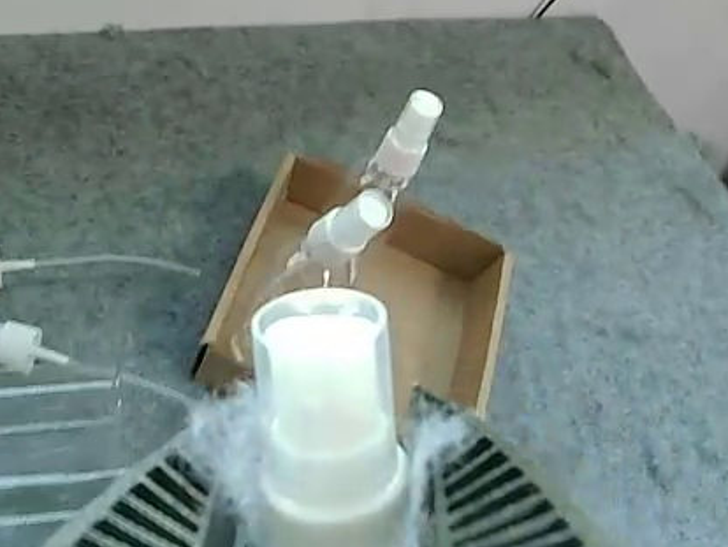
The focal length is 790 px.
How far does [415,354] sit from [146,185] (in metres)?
0.195

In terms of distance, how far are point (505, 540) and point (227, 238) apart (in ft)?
1.323

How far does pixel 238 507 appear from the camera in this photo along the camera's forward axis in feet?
0.366

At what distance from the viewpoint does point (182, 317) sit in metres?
0.444

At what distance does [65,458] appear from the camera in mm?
380

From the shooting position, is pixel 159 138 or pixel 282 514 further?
pixel 159 138

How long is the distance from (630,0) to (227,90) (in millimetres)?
428

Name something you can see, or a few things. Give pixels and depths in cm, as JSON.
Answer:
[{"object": "cardboard box", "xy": [472, 291], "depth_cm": 51.9}]

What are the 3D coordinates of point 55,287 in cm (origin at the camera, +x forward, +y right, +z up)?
(42.6, -16.8, -0.8)

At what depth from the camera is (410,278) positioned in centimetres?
51.5

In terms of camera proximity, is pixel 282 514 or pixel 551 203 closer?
pixel 282 514

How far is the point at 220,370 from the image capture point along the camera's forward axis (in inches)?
15.96

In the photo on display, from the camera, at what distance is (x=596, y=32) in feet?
2.471

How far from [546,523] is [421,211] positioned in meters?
0.406

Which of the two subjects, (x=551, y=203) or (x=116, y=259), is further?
(x=551, y=203)

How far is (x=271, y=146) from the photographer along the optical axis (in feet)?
1.764

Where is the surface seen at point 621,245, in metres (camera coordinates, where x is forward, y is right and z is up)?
(0.604, 0.191, 0.021)

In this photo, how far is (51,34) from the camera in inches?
20.57
